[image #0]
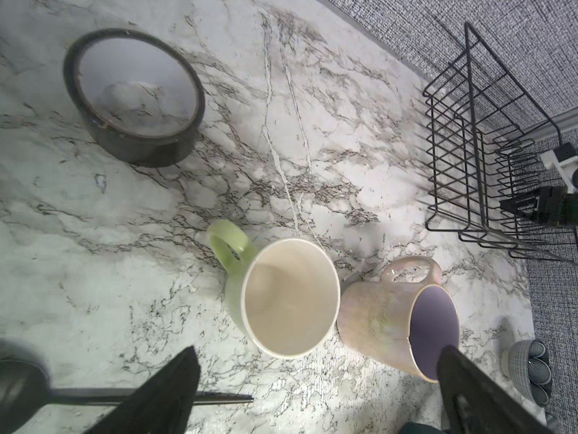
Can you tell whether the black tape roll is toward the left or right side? left
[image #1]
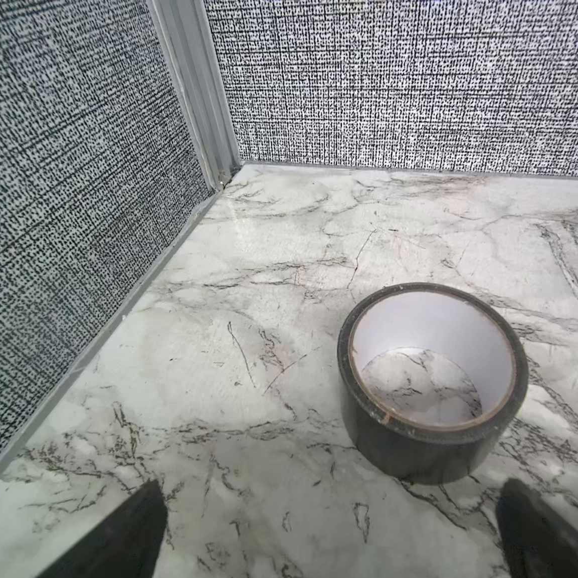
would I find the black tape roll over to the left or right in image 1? right
